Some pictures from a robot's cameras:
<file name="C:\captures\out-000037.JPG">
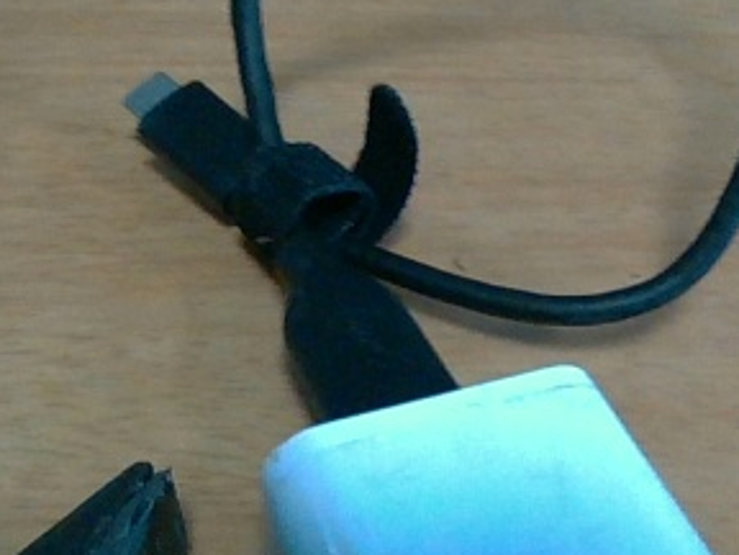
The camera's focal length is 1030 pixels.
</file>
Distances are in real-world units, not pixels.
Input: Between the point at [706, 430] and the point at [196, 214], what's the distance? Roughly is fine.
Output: 8 cm
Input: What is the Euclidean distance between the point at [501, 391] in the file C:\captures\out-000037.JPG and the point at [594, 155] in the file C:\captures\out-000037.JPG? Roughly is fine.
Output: 8 cm
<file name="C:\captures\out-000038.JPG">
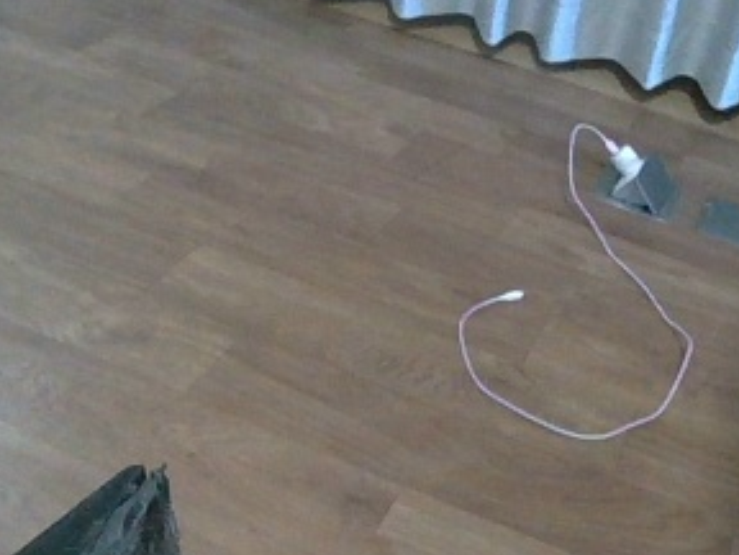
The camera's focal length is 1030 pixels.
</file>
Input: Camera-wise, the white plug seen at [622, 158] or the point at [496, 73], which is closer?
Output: the white plug seen at [622, 158]
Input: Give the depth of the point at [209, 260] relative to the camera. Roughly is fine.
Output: 123 cm
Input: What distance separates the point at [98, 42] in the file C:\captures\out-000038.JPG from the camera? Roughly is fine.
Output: 171 cm
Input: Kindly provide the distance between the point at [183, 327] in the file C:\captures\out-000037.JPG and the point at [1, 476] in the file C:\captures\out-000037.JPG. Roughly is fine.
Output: 3 cm
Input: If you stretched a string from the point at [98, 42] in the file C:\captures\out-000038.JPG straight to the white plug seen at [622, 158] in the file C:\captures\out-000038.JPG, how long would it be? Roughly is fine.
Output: 86 cm
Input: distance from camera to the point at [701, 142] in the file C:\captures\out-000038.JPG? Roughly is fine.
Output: 172 cm
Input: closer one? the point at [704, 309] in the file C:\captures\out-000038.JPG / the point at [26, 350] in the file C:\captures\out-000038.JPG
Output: the point at [26, 350] in the file C:\captures\out-000038.JPG
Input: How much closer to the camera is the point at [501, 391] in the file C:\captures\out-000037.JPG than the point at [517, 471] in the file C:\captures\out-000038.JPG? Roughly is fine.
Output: 88 cm
